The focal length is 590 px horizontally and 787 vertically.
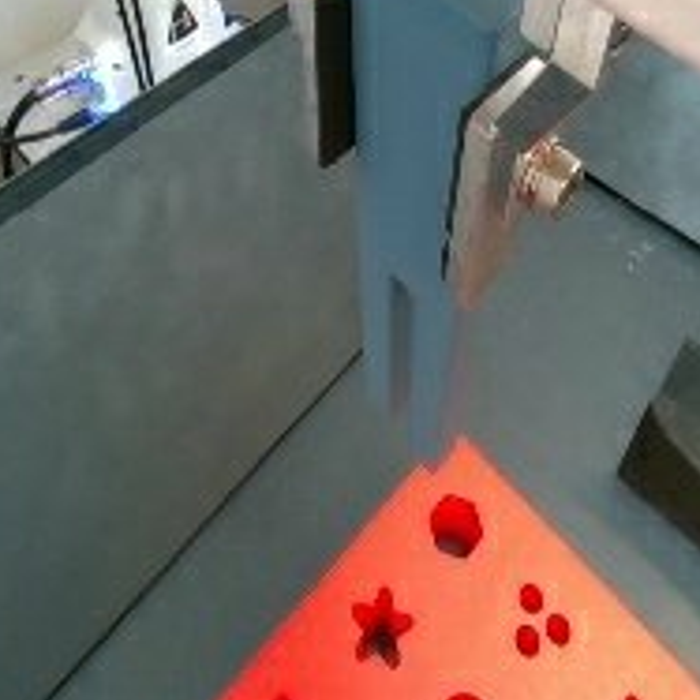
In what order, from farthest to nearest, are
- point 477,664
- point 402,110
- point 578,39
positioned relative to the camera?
1. point 477,664
2. point 402,110
3. point 578,39

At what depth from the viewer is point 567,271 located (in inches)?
22.10

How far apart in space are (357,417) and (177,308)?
0.158m

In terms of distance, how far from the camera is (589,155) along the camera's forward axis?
0.614m

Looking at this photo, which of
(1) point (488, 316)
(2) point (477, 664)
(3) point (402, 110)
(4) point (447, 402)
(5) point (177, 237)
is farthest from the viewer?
(1) point (488, 316)

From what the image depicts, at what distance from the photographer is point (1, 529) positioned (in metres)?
0.378

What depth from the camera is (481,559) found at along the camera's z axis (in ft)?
1.240

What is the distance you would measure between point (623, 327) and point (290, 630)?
360 millimetres

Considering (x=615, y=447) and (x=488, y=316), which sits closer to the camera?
(x=615, y=447)

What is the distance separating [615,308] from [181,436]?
39.2 cm

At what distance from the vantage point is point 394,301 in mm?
195

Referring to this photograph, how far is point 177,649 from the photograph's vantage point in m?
0.408

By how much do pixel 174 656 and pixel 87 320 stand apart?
7.15 inches

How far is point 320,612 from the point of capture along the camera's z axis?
36.6 centimetres

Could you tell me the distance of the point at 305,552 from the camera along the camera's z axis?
0.437 metres

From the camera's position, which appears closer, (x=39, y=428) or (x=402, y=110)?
(x=402, y=110)

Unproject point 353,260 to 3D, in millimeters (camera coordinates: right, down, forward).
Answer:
(4, -59, 511)

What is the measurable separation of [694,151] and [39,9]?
0.886 meters

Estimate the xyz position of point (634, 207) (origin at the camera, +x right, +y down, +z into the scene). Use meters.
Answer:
(0.298, -0.112, 0.598)

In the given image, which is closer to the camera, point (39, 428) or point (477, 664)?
point (477, 664)

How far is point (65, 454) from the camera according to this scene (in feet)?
1.301

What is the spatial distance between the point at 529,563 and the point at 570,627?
3.6cm

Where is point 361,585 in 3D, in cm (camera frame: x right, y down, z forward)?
(0.7, 11.1, 37.3)
